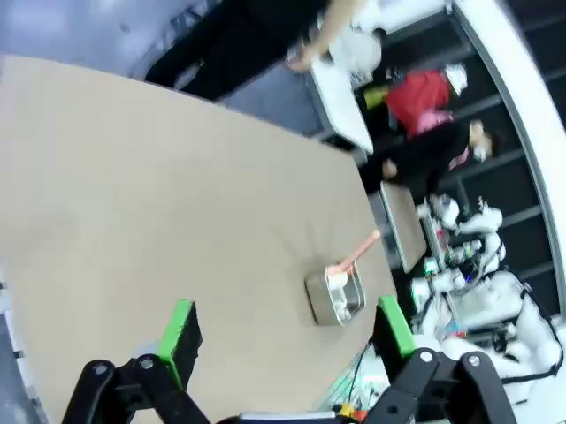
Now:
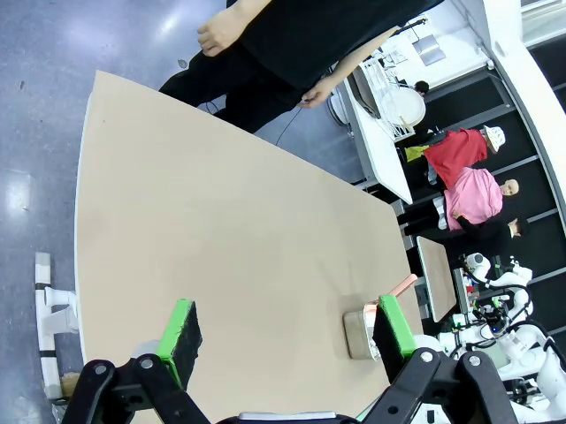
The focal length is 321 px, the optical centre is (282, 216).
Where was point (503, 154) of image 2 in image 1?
[465, 96]
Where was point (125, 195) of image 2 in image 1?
[46, 190]
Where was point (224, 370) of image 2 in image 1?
hidden
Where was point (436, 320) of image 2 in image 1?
[407, 270]
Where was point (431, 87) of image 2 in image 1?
[388, 33]
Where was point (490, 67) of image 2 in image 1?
[448, 12]
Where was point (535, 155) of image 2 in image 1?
[497, 95]
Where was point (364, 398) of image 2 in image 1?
[337, 364]
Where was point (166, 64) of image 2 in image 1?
[106, 32]
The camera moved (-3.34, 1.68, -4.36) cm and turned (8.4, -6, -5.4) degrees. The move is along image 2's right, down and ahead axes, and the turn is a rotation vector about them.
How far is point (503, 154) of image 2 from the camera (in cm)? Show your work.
In image 1: (465, 96)
Lens distortion: too large to triangulate
Estimated depth ~ 306.5 cm
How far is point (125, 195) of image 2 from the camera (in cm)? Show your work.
In image 1: (46, 190)
Lens distortion: too large to triangulate
Estimated depth ~ 35.0 cm
